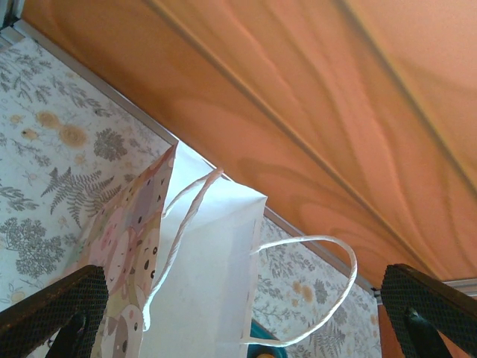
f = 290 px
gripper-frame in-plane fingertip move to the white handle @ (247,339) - 0.4 cm to the right / 13.9 cm down
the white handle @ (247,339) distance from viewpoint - 22.3 cm
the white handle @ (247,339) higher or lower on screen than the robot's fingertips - lower
